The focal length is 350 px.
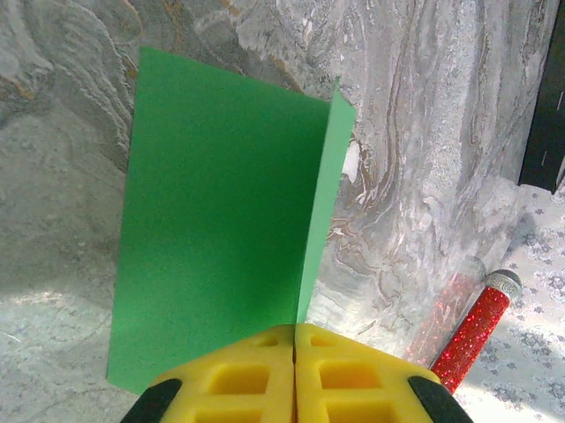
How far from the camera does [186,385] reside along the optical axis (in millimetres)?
62

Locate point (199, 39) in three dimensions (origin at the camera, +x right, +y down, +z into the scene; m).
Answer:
(-0.024, -0.047, 0.093)

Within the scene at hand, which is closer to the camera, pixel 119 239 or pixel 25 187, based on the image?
pixel 25 187

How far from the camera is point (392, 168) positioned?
0.199 metres

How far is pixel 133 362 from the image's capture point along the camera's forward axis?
0.112 m

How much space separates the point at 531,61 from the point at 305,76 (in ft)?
1.018

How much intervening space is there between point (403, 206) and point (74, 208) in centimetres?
19.2

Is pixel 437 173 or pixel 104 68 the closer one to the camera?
pixel 104 68

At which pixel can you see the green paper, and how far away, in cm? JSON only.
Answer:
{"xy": [213, 229], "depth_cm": 10.2}

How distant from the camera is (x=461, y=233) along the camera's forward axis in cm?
35.7

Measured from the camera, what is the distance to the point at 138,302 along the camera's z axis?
4.14 inches

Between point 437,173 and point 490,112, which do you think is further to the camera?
point 490,112

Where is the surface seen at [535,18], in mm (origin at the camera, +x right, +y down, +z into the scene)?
(207, -161, 285)

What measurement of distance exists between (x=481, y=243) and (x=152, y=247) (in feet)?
1.476

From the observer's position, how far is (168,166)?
0.094 meters

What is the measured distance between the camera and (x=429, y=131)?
216 mm

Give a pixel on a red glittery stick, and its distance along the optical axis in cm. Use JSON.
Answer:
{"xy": [472, 338], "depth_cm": 49.2}

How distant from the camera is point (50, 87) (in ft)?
0.244

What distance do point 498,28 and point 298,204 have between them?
0.768ft
